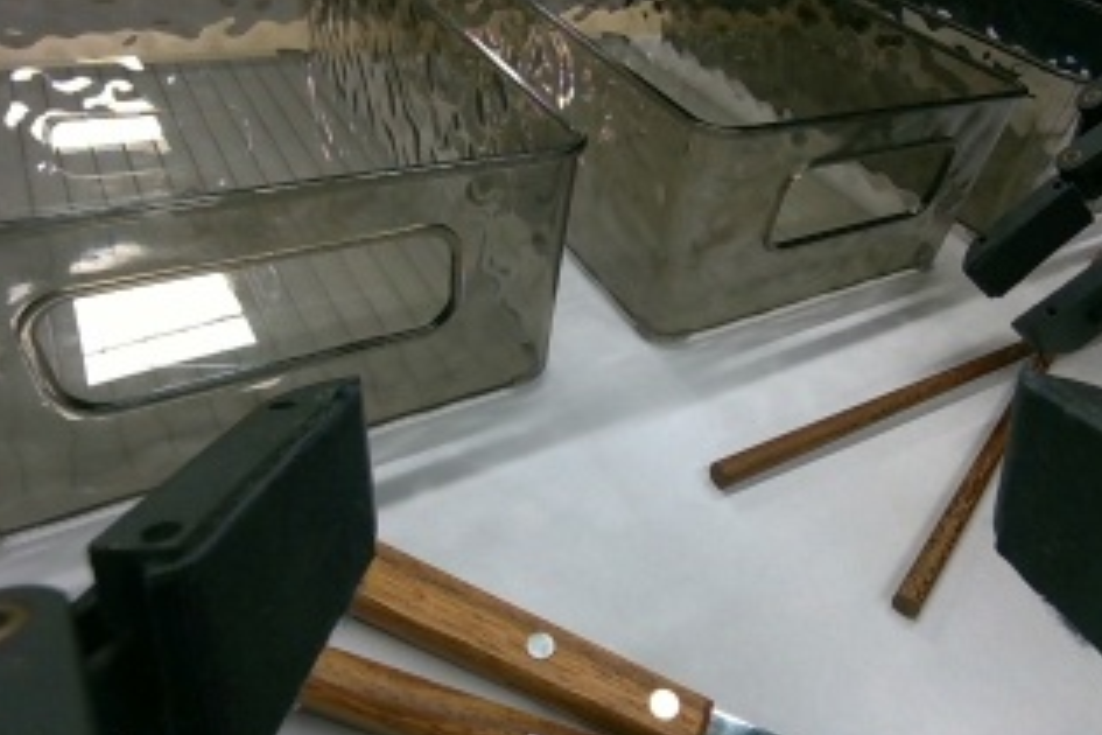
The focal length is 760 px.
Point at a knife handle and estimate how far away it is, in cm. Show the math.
Location: (418, 603)
Endpoints: (520, 691), (551, 625)
Apparent size = √((551 − 520)² + (691 − 625)²) = 73 px
True size ≈ 1.4 cm
Distance from the camera = focal length × true size ÷ apparent size = 760 × 1.4 ÷ 73 = 14.6 cm
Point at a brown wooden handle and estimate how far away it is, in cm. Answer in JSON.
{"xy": [781, 449], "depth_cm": 21.7}
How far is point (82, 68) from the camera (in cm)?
32.8
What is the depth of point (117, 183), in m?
0.268
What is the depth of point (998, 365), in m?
0.271
